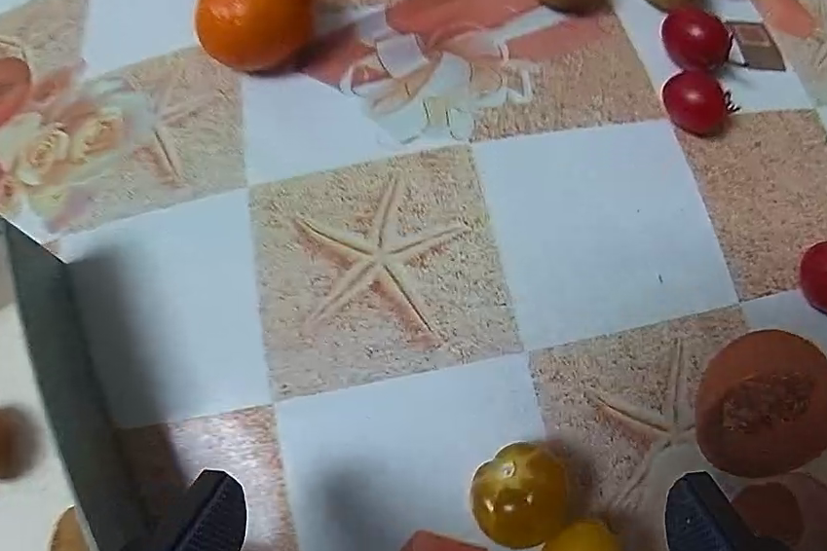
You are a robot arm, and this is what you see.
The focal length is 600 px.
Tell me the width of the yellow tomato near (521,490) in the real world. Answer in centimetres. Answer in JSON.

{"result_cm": 2.1}

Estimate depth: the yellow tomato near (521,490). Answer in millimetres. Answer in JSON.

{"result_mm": 127}

